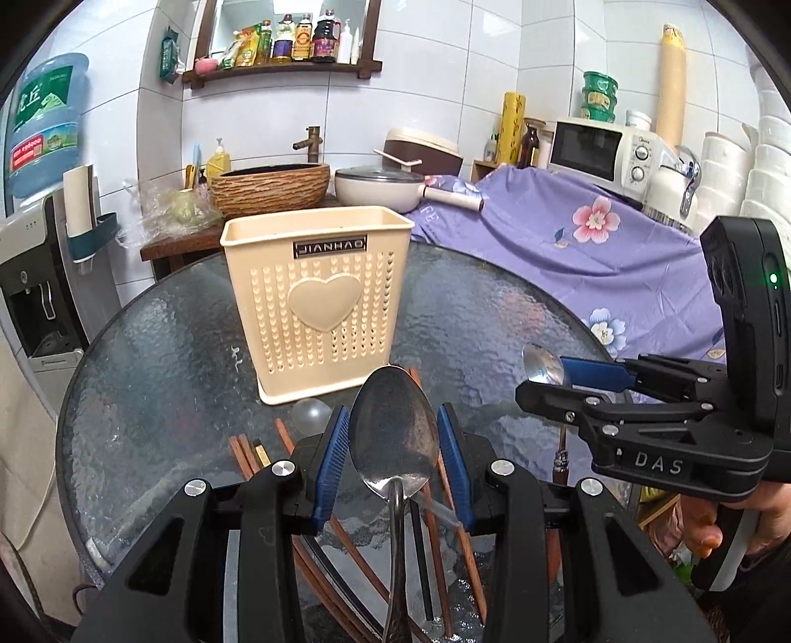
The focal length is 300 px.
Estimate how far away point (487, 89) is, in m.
1.030
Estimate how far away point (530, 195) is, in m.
0.919
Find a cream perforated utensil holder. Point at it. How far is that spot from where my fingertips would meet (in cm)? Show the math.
Where the fingertips would meet: at (394, 411), depth: about 13.1 cm
Cream perforated utensil holder: at (317, 302), depth: about 22.1 cm
Forward = object depth - fingertip depth = 22.1 - 13.1 = 9.0 cm
Right of the fingertips: about -5.8 cm
Down from the fingertips: about -5.7 cm
Straight-line distance = sqrt(forward^2 + right^2 + down^2) = sqrt(9.0^2 + (-5.8)^2 + (-5.7)^2) = 12.1 cm
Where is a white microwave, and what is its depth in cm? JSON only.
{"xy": [601, 151], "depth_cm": 70.2}
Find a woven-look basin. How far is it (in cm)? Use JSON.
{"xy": [271, 186], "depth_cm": 68.6}
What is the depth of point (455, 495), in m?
0.078
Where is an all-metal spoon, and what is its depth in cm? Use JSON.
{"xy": [394, 436], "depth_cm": 11.6}
